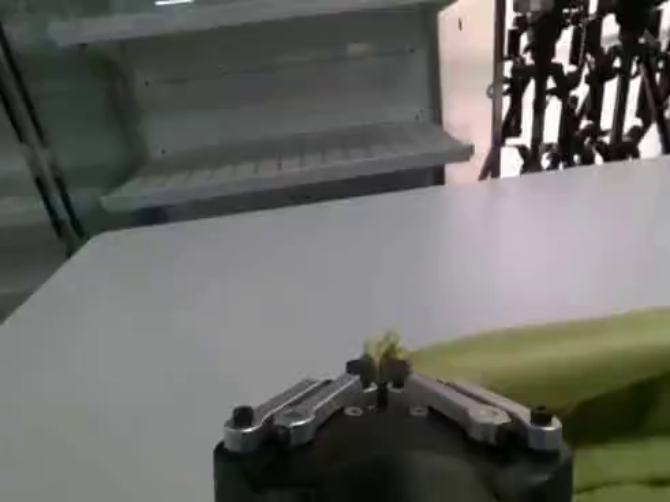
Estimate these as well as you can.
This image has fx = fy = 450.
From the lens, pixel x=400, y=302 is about 0.404 m away.
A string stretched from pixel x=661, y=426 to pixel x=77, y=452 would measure 0.354 m.
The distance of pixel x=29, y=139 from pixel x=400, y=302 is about 0.874 m.
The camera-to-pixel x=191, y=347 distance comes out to 0.383 m.
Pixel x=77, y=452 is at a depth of 0.293 m.
